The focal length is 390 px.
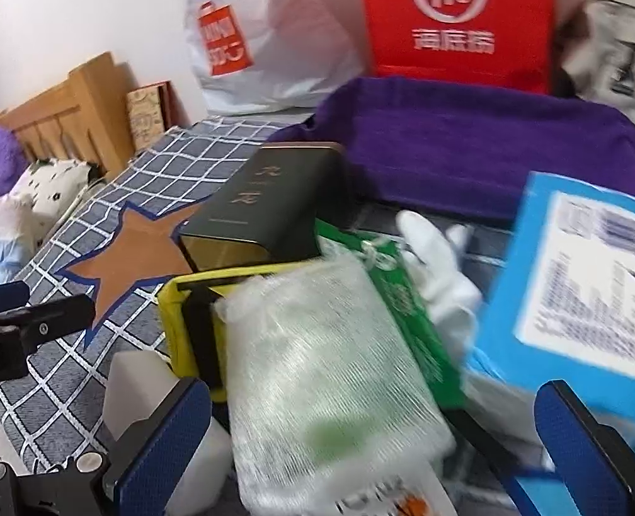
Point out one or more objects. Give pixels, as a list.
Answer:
- white mesh pouch (328, 378)

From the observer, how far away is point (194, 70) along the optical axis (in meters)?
0.524

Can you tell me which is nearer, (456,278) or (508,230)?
(456,278)

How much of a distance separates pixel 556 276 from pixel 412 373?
86 millimetres

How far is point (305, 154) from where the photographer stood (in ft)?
0.940

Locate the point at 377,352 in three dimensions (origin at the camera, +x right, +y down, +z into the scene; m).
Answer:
(0.024, 0.039, 0.155)

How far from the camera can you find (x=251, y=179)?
27.3 centimetres

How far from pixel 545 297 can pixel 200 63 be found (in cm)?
54.4

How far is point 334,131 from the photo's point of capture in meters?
0.403

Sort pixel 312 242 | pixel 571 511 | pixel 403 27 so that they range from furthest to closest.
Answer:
pixel 403 27 > pixel 312 242 > pixel 571 511

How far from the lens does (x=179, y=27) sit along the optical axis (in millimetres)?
691

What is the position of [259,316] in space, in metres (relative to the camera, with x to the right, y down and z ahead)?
(-0.026, 0.026, 0.174)

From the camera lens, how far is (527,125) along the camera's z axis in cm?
36.8

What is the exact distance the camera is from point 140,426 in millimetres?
82

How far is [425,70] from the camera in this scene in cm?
43.1

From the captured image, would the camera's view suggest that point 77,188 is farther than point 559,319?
Yes

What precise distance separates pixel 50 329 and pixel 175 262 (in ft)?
0.562

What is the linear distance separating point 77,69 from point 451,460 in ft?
3.469
